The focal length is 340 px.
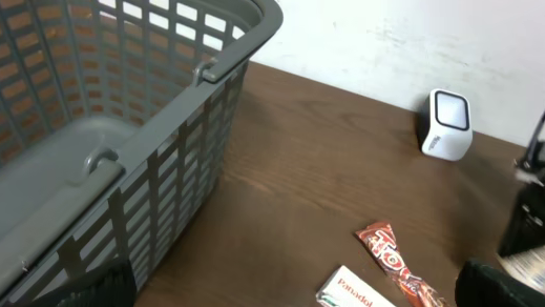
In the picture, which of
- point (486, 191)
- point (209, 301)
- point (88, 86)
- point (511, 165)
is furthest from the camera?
point (511, 165)

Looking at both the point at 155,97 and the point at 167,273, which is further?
the point at 155,97

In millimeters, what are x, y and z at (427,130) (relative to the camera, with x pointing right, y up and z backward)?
(298, 43, -634)

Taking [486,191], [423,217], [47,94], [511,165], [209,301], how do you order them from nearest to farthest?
[209,301]
[47,94]
[423,217]
[486,191]
[511,165]

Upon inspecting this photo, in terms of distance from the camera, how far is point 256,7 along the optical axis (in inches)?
12.57

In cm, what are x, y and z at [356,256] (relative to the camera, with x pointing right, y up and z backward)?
(11.8, -14.4, -47.1)

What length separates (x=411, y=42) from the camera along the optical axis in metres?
0.66

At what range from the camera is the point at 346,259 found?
46.6cm

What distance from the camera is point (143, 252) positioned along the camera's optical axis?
317mm

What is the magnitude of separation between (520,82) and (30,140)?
842 mm

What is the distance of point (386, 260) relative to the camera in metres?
0.45

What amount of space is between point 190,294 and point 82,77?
12.32 inches

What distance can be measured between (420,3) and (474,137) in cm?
31.8

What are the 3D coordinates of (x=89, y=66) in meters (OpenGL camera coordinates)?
(-0.237, 0.113, -0.458)

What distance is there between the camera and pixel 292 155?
0.59 m

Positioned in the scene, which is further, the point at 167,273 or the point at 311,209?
the point at 311,209

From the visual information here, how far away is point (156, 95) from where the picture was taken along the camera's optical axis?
18.29 inches

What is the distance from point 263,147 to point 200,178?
0.23 metres

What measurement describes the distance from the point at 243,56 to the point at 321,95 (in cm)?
49.2

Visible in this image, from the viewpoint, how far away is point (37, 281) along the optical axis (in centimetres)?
17.0

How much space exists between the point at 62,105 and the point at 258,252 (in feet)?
1.08

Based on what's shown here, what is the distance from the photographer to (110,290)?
3.55 inches

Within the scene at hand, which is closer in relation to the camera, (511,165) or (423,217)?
(423,217)
